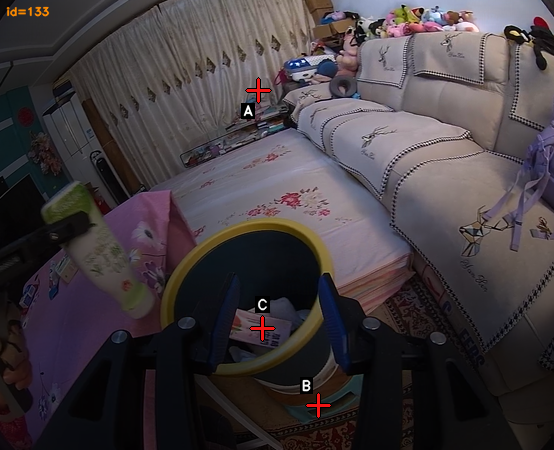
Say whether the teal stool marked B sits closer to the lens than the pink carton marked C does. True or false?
False.
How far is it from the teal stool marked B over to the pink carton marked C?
Around 308 mm.
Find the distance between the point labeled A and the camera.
Around 2421 mm.
